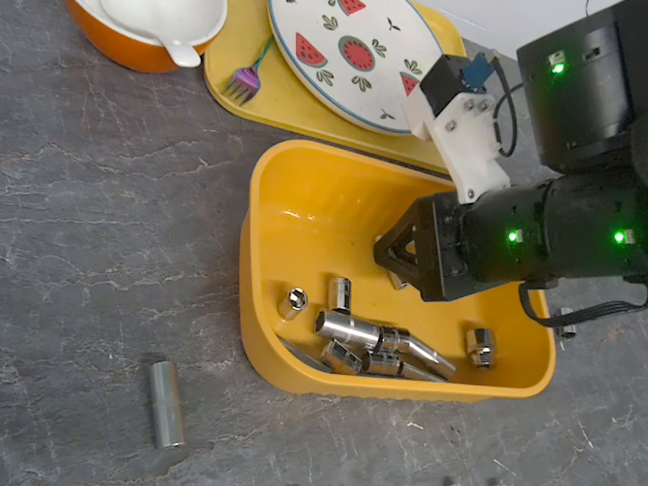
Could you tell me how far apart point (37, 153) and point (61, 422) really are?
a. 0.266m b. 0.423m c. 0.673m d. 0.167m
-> d.
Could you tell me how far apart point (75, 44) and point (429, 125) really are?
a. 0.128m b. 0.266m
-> b.
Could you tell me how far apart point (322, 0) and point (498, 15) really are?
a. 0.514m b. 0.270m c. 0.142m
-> b.
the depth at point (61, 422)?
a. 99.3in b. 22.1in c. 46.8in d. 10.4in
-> d.
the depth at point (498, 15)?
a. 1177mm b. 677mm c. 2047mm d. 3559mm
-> b.
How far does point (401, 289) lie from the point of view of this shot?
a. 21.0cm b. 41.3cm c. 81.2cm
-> b.
